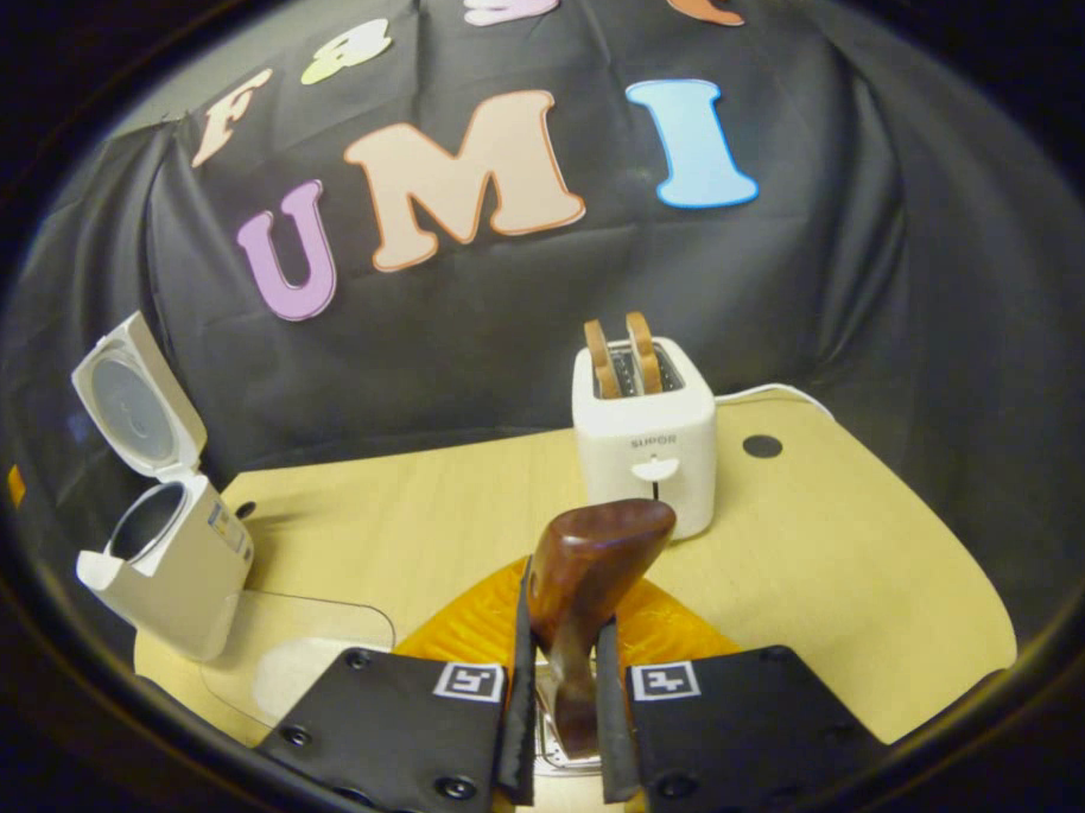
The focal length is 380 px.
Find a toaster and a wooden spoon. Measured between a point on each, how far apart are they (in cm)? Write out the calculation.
Toaster: at (646, 439), depth ≈ 28.9 cm
Wooden spoon: at (587, 576), depth ≈ 7.9 cm
Difference in the image plane ≈ 5.8 cm
Depth difference = 28.9 − 7.9 = 21.0 cm
Total distance = √(difference in the image plane² + depth difference²) = √(5.8² + 21.0²) = 21.8 cm
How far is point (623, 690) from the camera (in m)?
0.061
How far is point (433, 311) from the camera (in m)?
0.605
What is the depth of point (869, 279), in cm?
49.0
